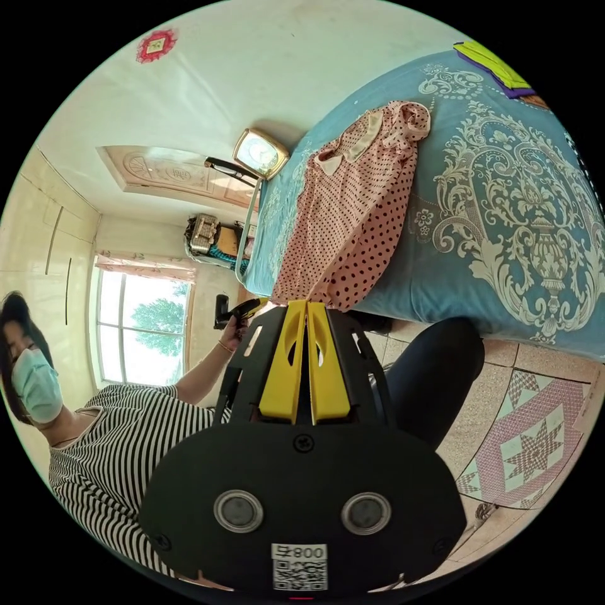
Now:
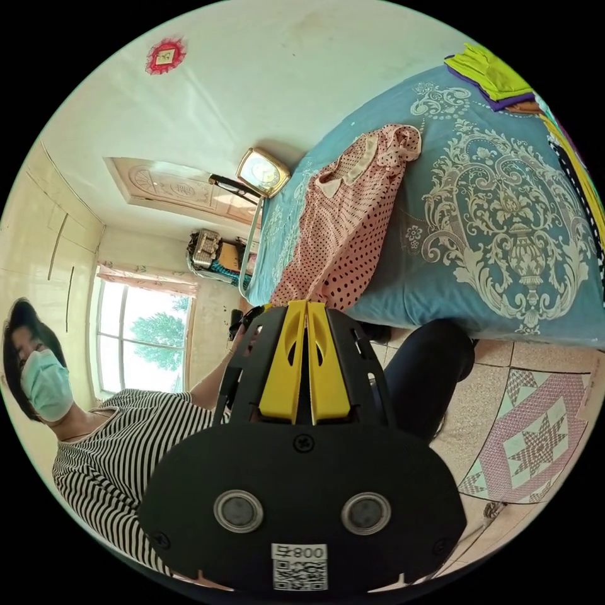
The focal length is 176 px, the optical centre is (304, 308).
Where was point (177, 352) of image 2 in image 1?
[178, 338]
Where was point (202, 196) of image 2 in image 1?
[198, 180]
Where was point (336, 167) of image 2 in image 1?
[337, 145]
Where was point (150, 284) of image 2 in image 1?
[148, 271]
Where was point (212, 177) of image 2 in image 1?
[207, 160]
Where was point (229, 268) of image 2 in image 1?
[228, 252]
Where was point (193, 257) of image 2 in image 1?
[191, 242]
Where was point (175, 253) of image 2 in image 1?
[173, 239]
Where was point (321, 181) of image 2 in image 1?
[321, 158]
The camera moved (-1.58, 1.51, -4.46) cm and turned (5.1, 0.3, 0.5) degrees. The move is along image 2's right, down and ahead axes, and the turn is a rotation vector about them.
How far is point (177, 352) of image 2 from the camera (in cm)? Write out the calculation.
Same point in image 1: (178, 338)
Lens distortion: too large to triangulate
Depth: about 318.7 cm
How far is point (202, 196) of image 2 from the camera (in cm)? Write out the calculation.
Same point in image 1: (198, 180)
Lens distortion: too large to triangulate
Depth: about 171.0 cm
